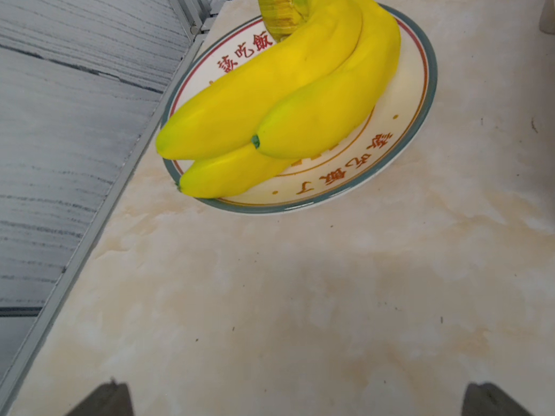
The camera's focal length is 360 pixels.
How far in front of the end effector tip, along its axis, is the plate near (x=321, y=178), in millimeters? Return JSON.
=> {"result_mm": 135}
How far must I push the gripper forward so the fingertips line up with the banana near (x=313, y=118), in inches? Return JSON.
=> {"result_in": 4.7}
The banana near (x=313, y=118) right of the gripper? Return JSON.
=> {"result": true}
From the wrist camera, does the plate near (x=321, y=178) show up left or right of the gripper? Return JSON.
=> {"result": "right"}
